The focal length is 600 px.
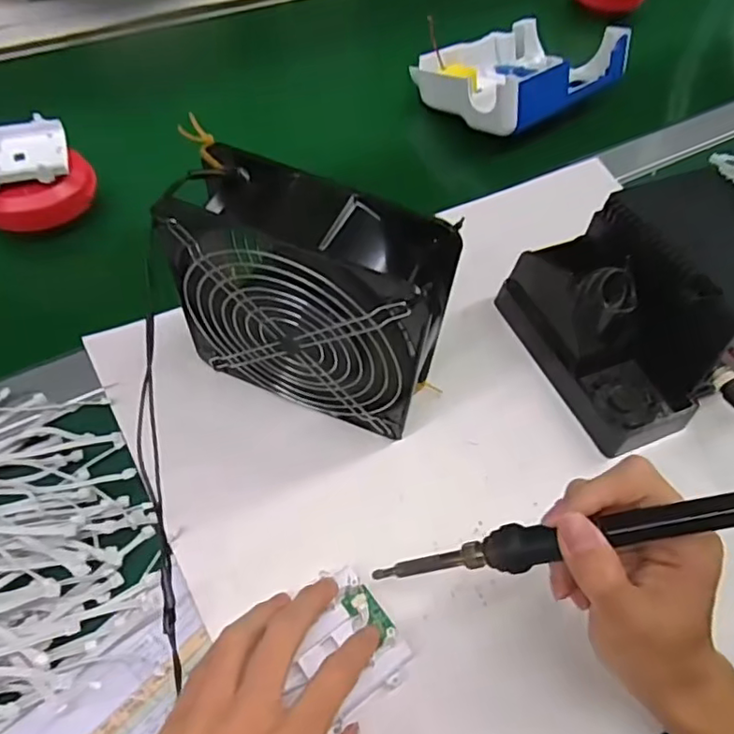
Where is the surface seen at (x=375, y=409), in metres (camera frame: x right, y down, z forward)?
(0.006, 0.027, 0.368)

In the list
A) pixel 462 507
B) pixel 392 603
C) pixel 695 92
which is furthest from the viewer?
pixel 695 92

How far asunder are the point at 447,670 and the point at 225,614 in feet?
0.41

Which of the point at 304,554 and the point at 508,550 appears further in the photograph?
the point at 304,554

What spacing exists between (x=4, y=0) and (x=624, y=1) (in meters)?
0.71

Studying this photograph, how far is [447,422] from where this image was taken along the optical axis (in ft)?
1.35

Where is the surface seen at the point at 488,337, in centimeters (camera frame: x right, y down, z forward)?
(9.2, -2.2, 45.6)

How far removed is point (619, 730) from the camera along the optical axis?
0.991 ft

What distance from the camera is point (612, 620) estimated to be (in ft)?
0.82

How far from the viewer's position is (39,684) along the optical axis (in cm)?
29.1

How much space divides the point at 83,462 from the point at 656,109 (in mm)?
1547

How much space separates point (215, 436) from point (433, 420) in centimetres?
14.7

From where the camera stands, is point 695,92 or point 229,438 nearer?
point 229,438

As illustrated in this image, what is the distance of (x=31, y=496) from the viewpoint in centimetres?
34.9

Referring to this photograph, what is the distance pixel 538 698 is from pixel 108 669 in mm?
226

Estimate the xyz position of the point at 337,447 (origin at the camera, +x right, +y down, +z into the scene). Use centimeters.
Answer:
(-2.0, 5.5, 40.6)

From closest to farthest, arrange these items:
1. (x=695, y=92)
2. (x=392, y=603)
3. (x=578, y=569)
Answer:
(x=578, y=569) < (x=392, y=603) < (x=695, y=92)

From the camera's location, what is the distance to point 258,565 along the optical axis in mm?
356

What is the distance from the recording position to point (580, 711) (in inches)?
12.20

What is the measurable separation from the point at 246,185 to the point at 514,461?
23.8cm

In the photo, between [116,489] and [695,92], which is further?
[695,92]

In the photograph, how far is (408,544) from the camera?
14.41 inches

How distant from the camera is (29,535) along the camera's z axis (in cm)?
32.0
